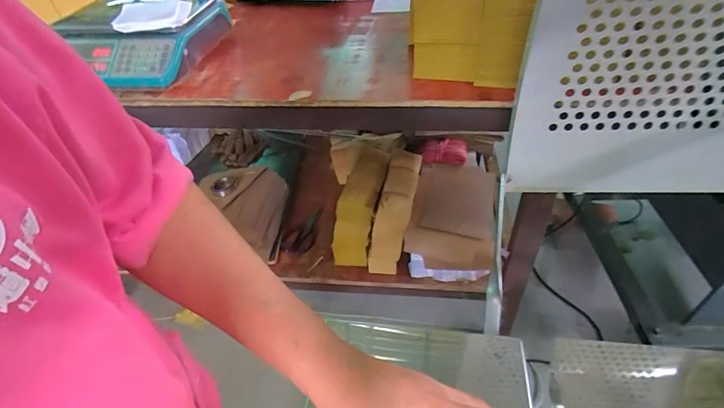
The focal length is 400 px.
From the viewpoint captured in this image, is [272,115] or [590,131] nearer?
[590,131]

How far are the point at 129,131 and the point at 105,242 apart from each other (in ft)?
0.26

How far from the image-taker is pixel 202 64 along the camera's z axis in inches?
32.74

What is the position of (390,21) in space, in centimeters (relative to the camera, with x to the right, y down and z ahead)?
(7.1, -45.9, 101.6)

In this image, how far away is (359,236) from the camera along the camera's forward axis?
3.344 feet

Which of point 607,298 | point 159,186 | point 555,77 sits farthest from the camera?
point 607,298

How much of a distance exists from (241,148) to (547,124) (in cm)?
114.8

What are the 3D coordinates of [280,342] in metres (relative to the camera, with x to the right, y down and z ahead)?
(-0.056, 0.094, 0.274)

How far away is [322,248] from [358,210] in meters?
0.26

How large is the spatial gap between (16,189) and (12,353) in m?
0.07

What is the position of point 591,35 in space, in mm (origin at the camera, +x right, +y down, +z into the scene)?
(263, -194, 463)

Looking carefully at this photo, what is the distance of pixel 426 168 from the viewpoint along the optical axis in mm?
1095

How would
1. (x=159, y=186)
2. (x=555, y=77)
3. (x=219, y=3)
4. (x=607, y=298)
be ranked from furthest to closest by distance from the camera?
(x=607, y=298)
(x=219, y=3)
(x=555, y=77)
(x=159, y=186)

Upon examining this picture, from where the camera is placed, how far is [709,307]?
3.376 ft

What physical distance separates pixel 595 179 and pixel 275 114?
0.54 meters

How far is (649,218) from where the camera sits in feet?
5.30

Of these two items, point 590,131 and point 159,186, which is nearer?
point 159,186

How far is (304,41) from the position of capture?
984mm

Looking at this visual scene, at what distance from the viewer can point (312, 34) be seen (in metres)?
1.01

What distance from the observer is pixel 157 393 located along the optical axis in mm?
235

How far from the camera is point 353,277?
1073 millimetres

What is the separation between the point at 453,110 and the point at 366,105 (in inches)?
6.14

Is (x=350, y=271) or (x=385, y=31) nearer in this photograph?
(x=385, y=31)
